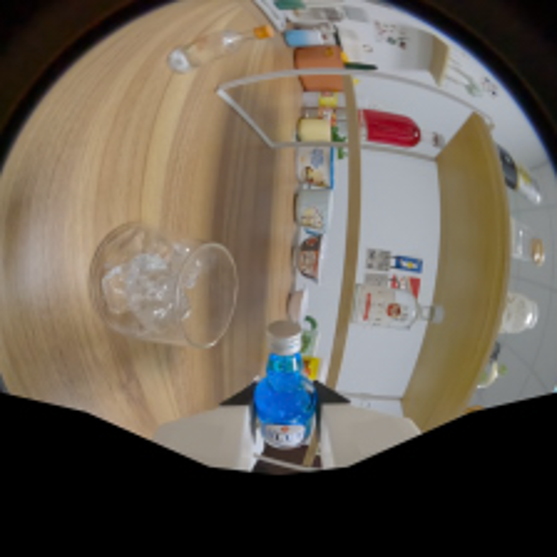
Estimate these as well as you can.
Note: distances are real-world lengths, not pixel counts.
| straight-line distance point (195, 356) to point (346, 346) | 2.06 metres |
| farther from camera (point (225, 244) vs point (399, 222)) | Point (399, 222) |
| point (354, 341) z distance from camera | 2.01 metres |
| point (195, 356) z distance from camera | 0.23 metres |
| 3D distance between point (376, 227) and point (361, 418) | 2.01 metres |
